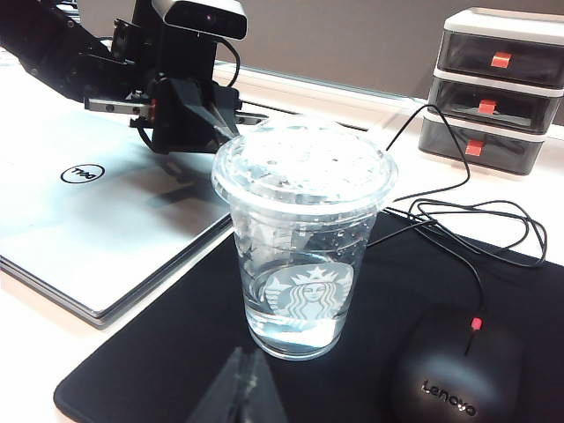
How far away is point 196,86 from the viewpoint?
1.118ft

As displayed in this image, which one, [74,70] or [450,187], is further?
[450,187]

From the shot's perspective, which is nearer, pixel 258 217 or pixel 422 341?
pixel 258 217

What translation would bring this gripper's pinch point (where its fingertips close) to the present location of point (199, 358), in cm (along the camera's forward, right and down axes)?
(14.7, -4.4, 5.2)

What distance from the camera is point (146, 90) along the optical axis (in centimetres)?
33.3

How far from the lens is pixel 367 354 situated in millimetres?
249

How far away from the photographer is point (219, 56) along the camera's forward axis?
80.7 cm

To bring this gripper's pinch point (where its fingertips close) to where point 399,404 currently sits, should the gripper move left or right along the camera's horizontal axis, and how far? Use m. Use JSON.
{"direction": "right", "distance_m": 0.066}

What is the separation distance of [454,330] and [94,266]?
0.804 ft

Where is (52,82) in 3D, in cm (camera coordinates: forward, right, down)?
(34.9, -20.4, -11.1)

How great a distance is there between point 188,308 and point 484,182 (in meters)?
0.353

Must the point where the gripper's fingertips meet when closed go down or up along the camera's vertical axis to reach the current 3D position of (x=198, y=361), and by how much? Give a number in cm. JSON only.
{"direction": "down", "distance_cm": 5.4}

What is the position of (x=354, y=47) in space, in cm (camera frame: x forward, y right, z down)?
(65.5, 11.0, -26.5)

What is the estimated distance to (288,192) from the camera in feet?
0.589

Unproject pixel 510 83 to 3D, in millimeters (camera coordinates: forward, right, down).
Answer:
(421, 234, -133)

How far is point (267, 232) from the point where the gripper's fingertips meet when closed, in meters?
0.093

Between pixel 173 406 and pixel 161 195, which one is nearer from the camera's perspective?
pixel 173 406

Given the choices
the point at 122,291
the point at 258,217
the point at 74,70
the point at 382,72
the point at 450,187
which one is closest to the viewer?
the point at 258,217

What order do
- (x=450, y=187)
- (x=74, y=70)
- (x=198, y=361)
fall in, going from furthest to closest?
(x=450, y=187) → (x=74, y=70) → (x=198, y=361)

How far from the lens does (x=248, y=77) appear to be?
0.786 meters

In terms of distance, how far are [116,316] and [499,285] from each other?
278mm

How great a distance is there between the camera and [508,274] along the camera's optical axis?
317 mm

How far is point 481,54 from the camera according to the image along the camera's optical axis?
0.424m

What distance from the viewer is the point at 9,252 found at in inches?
11.79

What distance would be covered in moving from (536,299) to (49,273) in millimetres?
350

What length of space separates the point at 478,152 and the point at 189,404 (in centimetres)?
40.5

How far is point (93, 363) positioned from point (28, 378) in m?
0.038
